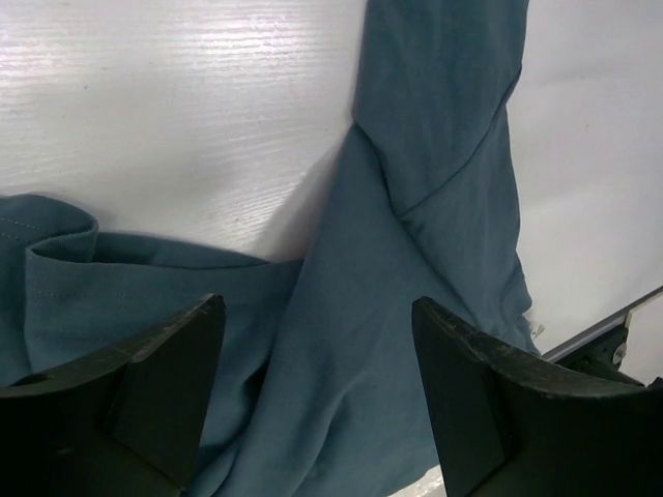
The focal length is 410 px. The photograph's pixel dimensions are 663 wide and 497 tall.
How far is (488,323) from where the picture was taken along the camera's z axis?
276 mm

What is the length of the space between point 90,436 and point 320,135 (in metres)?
0.19

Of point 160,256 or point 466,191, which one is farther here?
point 466,191

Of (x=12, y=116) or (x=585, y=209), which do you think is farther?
(x=585, y=209)

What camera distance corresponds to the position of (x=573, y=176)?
36.1 centimetres

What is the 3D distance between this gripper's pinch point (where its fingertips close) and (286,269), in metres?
0.09

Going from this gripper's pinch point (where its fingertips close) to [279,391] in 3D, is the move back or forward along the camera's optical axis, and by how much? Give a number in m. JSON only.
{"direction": "forward", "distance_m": 0.055}

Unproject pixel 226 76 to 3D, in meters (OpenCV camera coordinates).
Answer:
(-0.052, -0.086, 0.195)

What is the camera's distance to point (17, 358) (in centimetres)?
16.8

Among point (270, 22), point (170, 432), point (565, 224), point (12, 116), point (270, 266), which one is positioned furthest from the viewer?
point (565, 224)

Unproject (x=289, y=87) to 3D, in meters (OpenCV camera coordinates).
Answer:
(-0.024, -0.087, 0.211)

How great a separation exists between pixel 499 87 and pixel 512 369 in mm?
219

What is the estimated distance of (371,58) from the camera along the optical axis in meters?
0.22

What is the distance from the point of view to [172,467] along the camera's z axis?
10.1cm

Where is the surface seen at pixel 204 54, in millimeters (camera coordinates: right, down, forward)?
(-60, -93, 187)

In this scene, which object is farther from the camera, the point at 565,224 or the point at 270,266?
the point at 565,224

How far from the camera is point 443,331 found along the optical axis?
106mm

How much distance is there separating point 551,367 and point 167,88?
18.7 centimetres

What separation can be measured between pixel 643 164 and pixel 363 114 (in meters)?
0.36

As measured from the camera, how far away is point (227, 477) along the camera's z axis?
0.20m

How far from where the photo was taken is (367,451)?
226 millimetres

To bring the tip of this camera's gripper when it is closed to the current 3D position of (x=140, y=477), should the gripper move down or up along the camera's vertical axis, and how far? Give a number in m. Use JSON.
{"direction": "down", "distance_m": 0.031}

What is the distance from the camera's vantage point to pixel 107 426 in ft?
0.24

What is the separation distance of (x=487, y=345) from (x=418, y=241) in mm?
154

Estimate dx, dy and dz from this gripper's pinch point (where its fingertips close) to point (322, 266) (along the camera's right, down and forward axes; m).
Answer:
(0.000, -0.010, 0.064)

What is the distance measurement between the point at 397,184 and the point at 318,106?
0.06m

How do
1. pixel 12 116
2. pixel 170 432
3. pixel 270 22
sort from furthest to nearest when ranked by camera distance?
pixel 270 22 > pixel 12 116 > pixel 170 432
